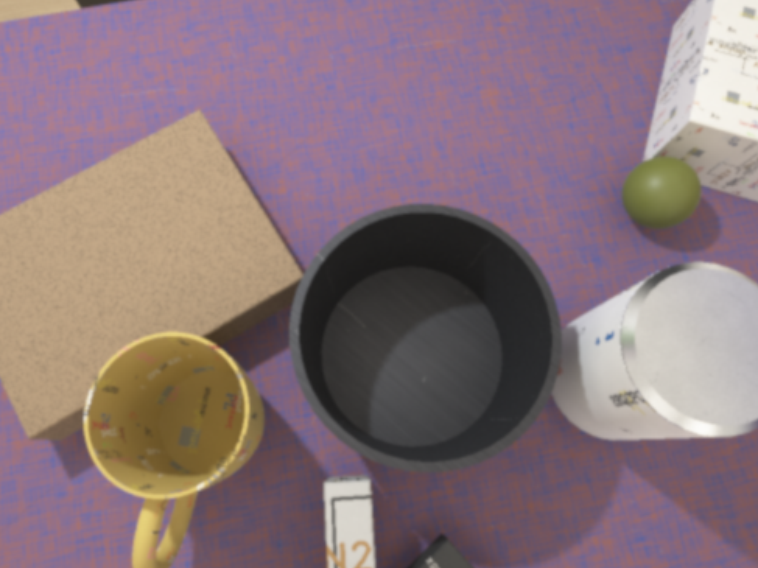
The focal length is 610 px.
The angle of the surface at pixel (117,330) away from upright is 90°.
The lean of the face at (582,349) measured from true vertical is 0°.
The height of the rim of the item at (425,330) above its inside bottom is 2.8 inches.
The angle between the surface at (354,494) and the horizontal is 0°.
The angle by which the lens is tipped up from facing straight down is 15°.
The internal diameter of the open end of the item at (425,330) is 4.7 inches.
